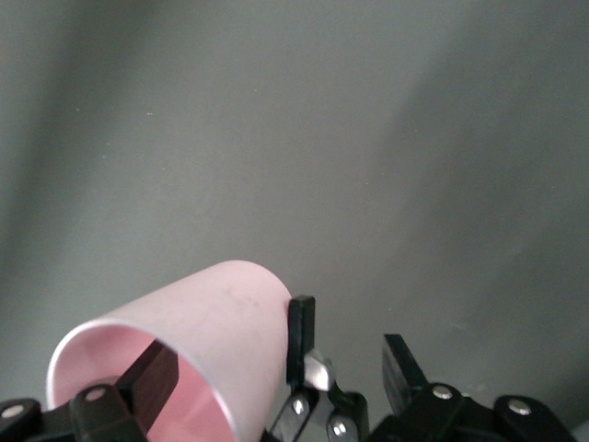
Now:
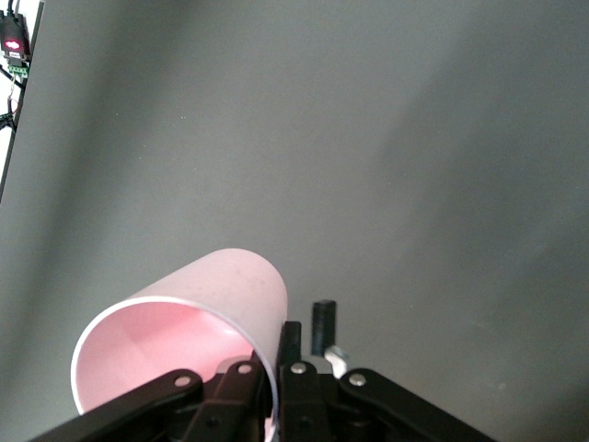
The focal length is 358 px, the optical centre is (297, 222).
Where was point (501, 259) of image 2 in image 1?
[479, 259]
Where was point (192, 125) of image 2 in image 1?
[160, 122]
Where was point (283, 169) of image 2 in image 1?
[257, 169]
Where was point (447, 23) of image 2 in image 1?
[424, 18]
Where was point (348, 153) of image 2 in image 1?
[324, 152]
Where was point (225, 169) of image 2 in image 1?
[196, 169]
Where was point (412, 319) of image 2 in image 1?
[391, 322]
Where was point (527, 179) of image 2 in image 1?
[505, 178]
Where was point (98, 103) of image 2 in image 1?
[56, 97]
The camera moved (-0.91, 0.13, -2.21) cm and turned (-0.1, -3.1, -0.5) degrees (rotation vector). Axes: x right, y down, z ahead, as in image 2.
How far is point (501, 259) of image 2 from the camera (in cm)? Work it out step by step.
Match in image 1: (479, 259)
Lens distortion: small
Corrected for the turn = (479, 259) rotated by (0.1, 3.1, 0.5) degrees = (504, 261)
Disparity in x = 504 − 501 = 3 px, too small to triangulate
Depth ≈ 56.0 cm
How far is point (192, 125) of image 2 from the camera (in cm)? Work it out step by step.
Match in image 1: (160, 122)
Lens distortion: small
Corrected for the turn = (160, 122) rotated by (0.1, 3.1, 0.5) degrees = (183, 122)
Disparity in x = 183 − 192 = -9 px, too small to triangulate
Depth ≈ 54.7 cm
